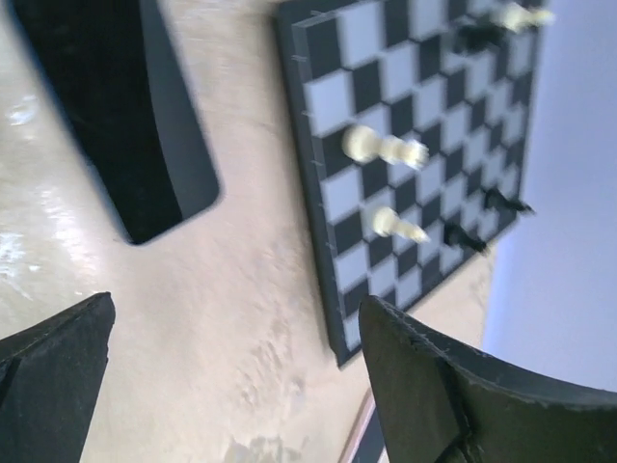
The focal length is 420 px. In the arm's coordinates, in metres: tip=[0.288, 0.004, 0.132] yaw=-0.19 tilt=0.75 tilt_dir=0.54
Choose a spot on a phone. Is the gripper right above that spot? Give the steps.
Phone: at (99, 42)
Where the gripper would land: (124, 215)
Error right in the image ≈ -0.004 m
Error up in the image ≈ 0.090 m
Image right, in the arm's axes = (cos(yaw), sin(yaw)) = (cos(-0.19), sin(-0.19)) = (0.982, -0.189)
Image up, in the arm's axes = (-sin(yaw), cos(yaw)) = (0.189, 0.982)
Move = error right × image right + error up × image up = -0.004 × (0.982, -0.189) + 0.090 × (0.189, 0.982) = (0.013, 0.089) m
Goal = tip + move = (0.288, 0.004) + (0.013, 0.089) = (0.301, 0.093) m
Distance to move = √(0.013² + 0.089²) = 0.090 m
Lined up (within 0.02 m)? 0.090 ≥ 0.02, so no
